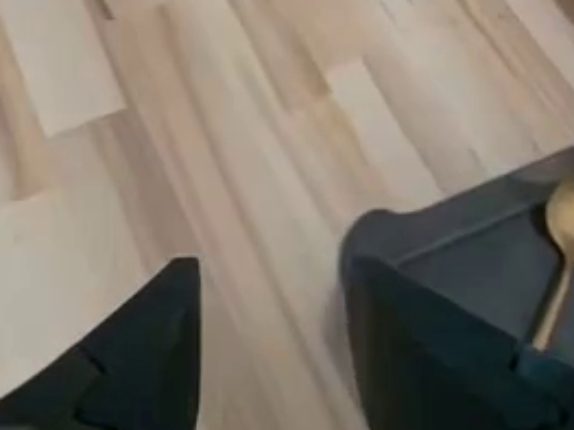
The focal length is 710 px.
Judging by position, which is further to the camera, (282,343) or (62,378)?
(282,343)

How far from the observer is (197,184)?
0.33 metres

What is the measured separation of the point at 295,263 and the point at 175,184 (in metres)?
0.07

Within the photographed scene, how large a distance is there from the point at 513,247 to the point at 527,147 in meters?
0.05

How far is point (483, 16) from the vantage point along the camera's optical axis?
1.243 feet

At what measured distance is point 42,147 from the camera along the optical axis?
0.32 metres

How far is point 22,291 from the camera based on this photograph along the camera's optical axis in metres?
0.30

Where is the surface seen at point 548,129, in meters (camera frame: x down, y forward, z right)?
(-0.042, 0.358, 0.127)

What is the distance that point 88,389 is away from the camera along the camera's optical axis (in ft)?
0.21

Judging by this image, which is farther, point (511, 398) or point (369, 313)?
point (369, 313)

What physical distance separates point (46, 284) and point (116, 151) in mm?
69

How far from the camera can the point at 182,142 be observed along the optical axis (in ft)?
1.09

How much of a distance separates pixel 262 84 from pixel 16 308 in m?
0.16

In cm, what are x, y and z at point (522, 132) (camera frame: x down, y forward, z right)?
(-4.1, 35.7, 11.4)

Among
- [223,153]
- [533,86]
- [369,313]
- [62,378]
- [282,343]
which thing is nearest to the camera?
[62,378]

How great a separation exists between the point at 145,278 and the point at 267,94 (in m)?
0.11

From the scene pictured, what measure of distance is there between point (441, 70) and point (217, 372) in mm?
187

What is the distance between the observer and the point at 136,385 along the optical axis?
0.07 metres

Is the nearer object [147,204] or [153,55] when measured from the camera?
[147,204]

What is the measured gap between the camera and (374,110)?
351 millimetres

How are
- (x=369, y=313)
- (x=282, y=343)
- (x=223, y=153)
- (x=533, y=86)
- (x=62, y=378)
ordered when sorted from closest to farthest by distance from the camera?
(x=62, y=378) < (x=369, y=313) < (x=282, y=343) < (x=223, y=153) < (x=533, y=86)

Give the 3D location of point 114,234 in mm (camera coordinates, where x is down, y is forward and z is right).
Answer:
(9, 312, -77)

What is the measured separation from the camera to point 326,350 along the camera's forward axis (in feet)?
1.01
